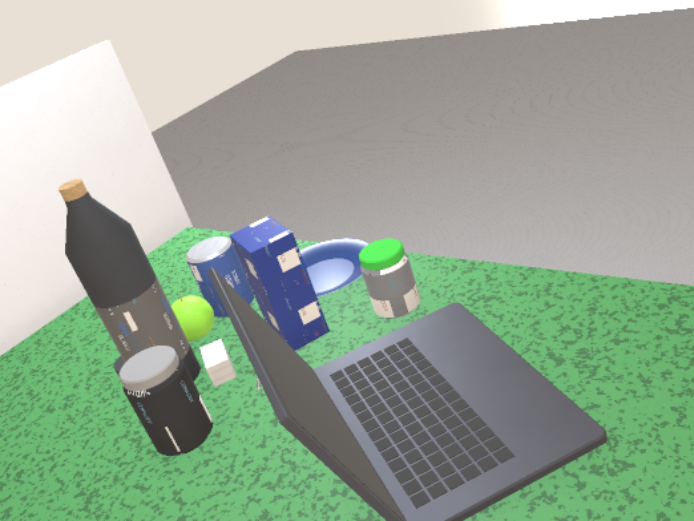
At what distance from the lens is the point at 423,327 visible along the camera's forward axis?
98.3 cm

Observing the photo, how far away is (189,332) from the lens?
3.677 ft

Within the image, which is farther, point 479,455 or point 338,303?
point 338,303

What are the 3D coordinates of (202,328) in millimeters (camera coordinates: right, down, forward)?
(-214, 102, 1127)

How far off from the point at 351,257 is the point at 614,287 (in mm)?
431

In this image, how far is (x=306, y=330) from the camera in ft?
3.428

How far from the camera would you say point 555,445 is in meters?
0.739

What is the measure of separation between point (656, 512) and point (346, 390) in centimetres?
38.2

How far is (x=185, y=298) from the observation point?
1141 millimetres

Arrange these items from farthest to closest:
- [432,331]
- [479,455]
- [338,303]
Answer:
[338,303]
[432,331]
[479,455]

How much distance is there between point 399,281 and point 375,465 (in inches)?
11.54

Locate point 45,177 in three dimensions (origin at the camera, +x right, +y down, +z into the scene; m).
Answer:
(-0.525, -0.145, 1.338)

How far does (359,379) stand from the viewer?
0.927 meters

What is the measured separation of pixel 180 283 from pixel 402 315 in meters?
0.484

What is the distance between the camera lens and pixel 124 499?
884 millimetres

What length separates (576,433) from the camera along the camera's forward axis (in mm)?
744

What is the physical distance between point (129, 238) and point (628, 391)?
0.619 meters

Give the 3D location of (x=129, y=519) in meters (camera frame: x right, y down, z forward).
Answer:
(-0.244, 0.290, 0.852)

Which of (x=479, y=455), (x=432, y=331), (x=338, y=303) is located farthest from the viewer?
(x=338, y=303)

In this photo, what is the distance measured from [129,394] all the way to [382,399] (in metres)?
0.294

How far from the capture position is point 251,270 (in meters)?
1.015
